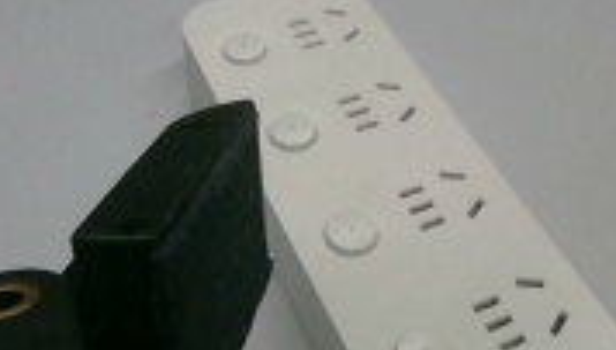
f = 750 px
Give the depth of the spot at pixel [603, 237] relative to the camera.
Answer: around 24.4 centimeters
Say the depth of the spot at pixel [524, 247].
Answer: around 20.5 centimeters
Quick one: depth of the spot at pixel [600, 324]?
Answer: around 18.8 centimeters
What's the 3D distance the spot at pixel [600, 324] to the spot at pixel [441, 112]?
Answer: around 8.6 centimeters
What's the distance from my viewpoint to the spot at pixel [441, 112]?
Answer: around 24.0 centimeters
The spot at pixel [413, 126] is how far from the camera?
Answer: around 23.7 centimeters
